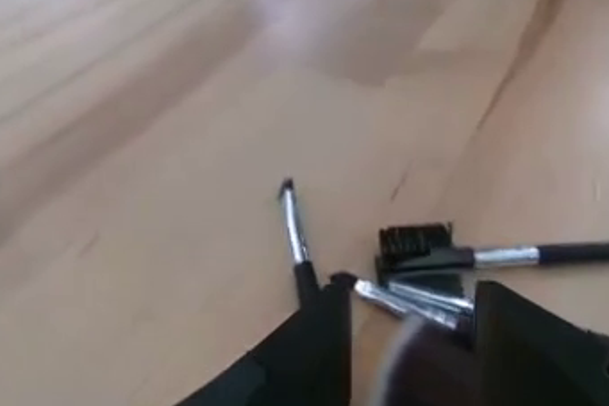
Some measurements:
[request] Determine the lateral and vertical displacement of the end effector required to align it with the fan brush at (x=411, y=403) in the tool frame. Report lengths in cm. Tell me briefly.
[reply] Shift 0.2 cm right and 3.9 cm down.
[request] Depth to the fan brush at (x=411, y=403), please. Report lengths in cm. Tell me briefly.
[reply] It's about 14.4 cm away.
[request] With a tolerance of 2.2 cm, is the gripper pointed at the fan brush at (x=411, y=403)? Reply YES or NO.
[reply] NO.
